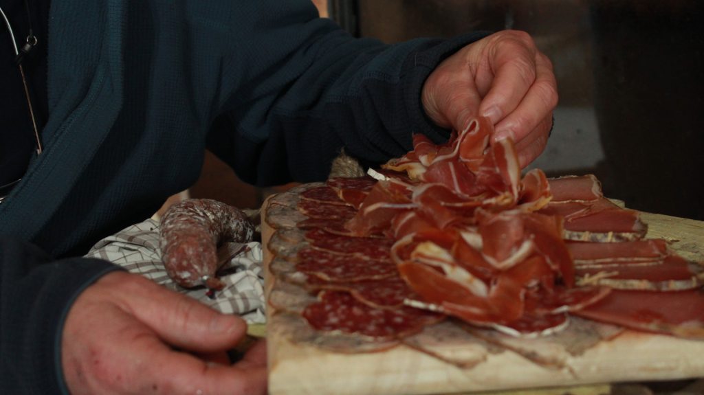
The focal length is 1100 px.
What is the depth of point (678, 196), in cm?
163.7
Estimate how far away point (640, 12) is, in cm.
160.6
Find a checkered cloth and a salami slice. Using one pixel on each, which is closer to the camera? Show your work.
Checkered cloth: pixel (232, 271), depth ≈ 116.7 cm
Salami slice: pixel (364, 317), depth ≈ 94.1 cm
Comparison: 94.1 < 116.7
Closer: salami slice
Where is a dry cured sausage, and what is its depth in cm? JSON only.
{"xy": [199, 239], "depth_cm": 110.6}
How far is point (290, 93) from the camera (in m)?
1.575
